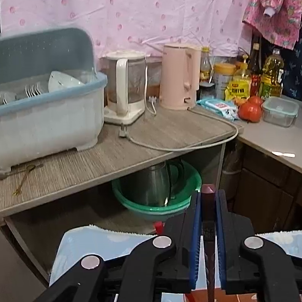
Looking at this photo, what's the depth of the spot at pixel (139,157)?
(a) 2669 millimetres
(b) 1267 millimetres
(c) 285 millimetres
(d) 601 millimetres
d

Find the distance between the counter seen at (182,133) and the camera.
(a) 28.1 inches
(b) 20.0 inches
a

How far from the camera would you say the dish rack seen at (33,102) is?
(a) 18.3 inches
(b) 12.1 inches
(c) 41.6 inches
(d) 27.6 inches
a

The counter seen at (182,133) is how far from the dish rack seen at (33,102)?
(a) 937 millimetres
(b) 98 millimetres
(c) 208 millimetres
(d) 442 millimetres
d

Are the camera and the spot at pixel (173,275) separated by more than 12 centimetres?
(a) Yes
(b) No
b

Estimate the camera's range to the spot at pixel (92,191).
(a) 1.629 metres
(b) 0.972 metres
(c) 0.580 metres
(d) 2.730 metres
b

